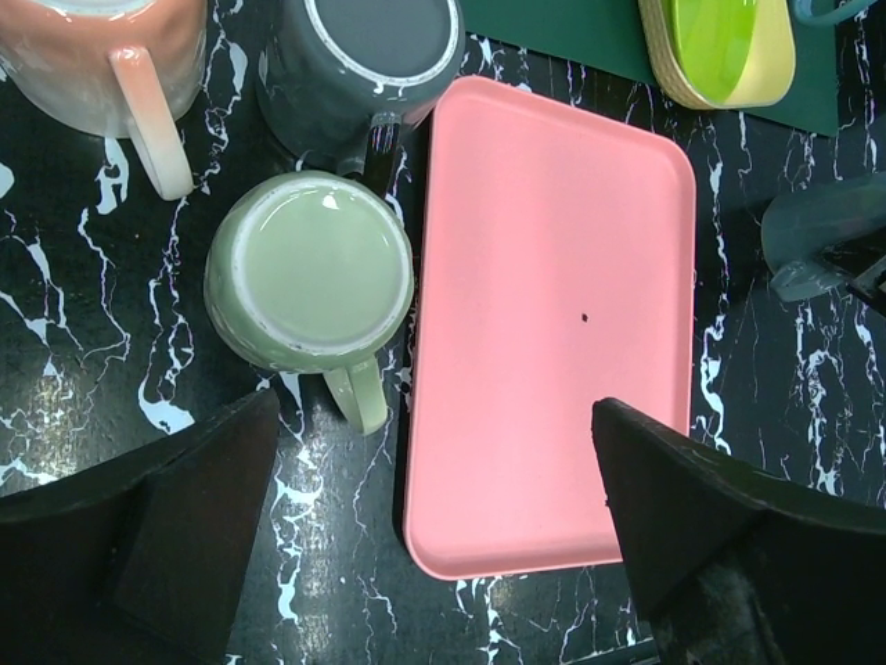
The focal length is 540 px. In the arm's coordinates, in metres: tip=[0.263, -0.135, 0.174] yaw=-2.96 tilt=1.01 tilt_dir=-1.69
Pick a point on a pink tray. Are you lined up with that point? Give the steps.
Pink tray: at (555, 308)
Going straight down, the gripper lands at: (312, 391)
Gap right in the image: about 0.160 m
Gap up in the image: about 0.056 m
Image right, in the arm's axes = (cos(yaw), sin(yaw)) = (cos(-2.96), sin(-2.96)) = (-0.984, -0.181)
Image up, in the arm's axes = (-sin(yaw), cos(yaw)) = (0.181, -0.984)
Move = gap right * image right + gap up * image up = 0.160 * (-0.984, -0.181) + 0.056 * (0.181, -0.984) = (-0.147, -0.084) m
Target = tip + move = (0.263, -0.135) + (-0.147, -0.084) = (0.116, -0.219) m
Distance to move = sqrt((-0.147)^2 + (-0.084)^2) = 0.169 m
Lined up (within 0.02 m)? 0.169 >= 0.02, so no
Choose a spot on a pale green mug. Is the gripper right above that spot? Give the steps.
Pale green mug: at (309, 263)
Going straight down, the gripper lands at: (312, 391)
Gap right in the image: about -0.022 m
Gap up in the image: about 0.052 m
Image right, in the arm's axes = (cos(yaw), sin(yaw)) = (cos(-2.96), sin(-2.96)) = (-0.984, -0.181)
Image up, in the arm's axes = (-sin(yaw), cos(yaw)) = (0.181, -0.984)
Move = gap right * image right + gap up * image up = -0.022 * (-0.984, -0.181) + 0.052 * (0.181, -0.984) = (0.031, -0.047) m
Target = tip + move = (0.263, -0.135) + (0.031, -0.047) = (0.294, -0.182) m
Distance to move = sqrt(0.031^2 + (-0.047)^2) = 0.056 m
Lined up (within 0.02 m)? 0.056 >= 0.02, so no
